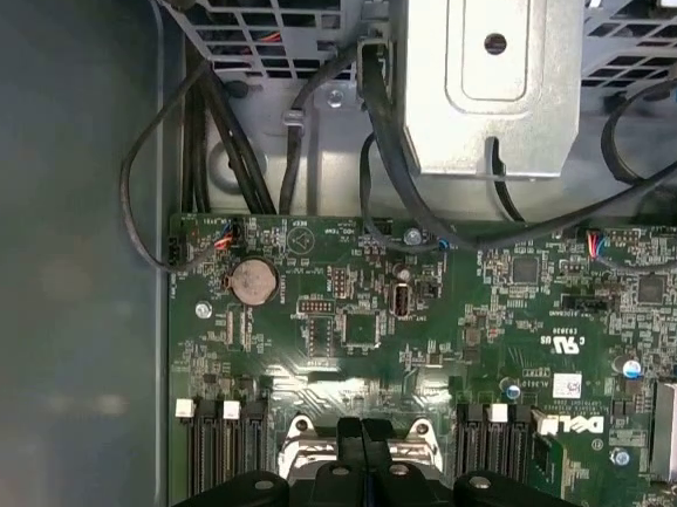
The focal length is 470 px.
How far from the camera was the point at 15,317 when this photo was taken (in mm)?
112

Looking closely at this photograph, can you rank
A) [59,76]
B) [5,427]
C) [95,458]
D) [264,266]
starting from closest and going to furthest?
[5,427] → [59,76] → [95,458] → [264,266]

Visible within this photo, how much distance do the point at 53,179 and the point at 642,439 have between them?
0.872 feet

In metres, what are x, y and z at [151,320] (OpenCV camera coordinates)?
(-0.083, 0.030, 0.205)

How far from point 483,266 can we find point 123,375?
0.16 meters

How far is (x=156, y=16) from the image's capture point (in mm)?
199

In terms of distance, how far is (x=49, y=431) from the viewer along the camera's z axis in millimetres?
130

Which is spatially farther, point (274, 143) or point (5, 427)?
point (274, 143)

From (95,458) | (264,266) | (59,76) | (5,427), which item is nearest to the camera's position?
(5,427)

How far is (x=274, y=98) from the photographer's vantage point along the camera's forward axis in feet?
0.75

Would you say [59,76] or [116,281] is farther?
[116,281]

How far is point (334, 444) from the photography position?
8.26 inches

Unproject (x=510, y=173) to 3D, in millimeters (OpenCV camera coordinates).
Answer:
(48, -22, 131)

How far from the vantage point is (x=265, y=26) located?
0.17 metres

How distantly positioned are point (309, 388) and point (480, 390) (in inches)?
3.18

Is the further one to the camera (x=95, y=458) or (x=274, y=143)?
(x=274, y=143)

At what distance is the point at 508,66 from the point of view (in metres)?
0.13

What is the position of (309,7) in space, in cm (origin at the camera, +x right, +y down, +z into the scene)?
(-0.9, -8.0, 15.1)

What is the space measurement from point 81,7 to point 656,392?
280mm

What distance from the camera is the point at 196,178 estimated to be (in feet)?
0.75

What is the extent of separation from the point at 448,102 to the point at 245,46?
0.09m

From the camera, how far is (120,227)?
6.74 inches

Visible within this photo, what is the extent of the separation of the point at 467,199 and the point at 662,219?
0.306ft
